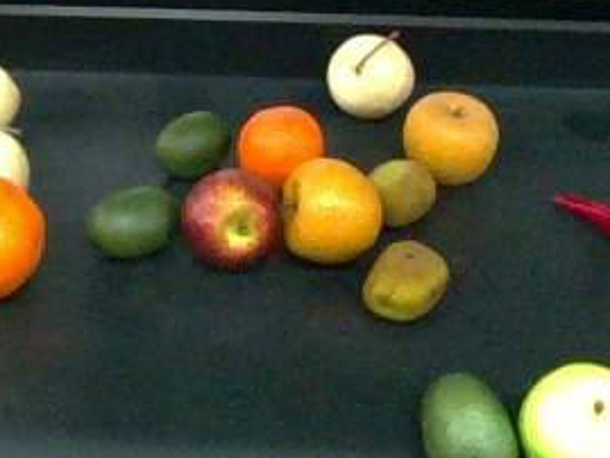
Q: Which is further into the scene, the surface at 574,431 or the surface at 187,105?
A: The surface at 187,105, by depth.
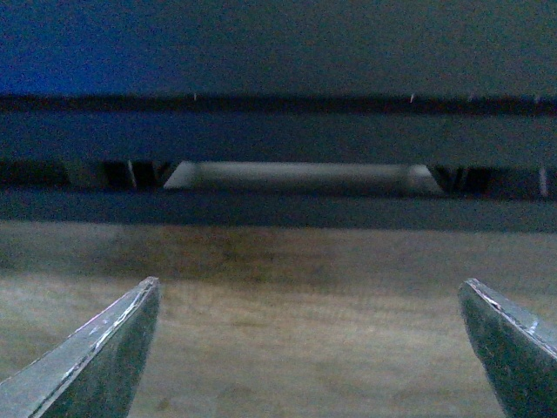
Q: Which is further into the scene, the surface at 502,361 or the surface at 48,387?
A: The surface at 502,361, by depth.
